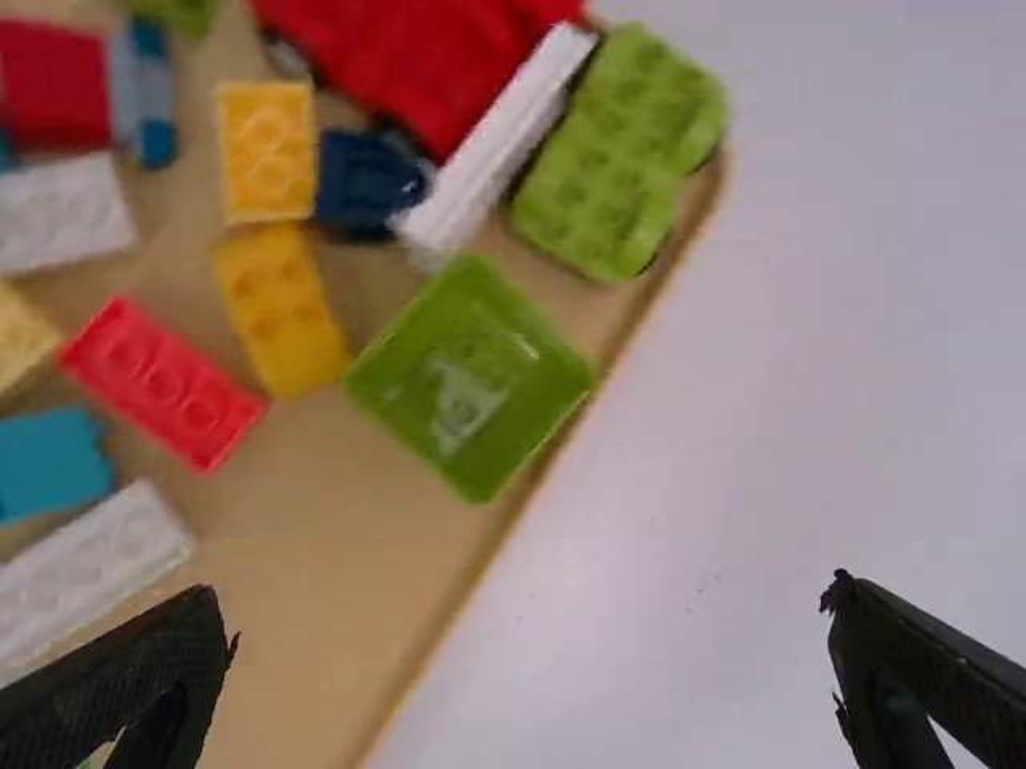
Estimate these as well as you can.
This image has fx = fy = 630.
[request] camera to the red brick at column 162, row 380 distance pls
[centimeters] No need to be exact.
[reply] That's 22 cm.
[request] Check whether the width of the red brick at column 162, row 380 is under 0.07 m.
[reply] Yes
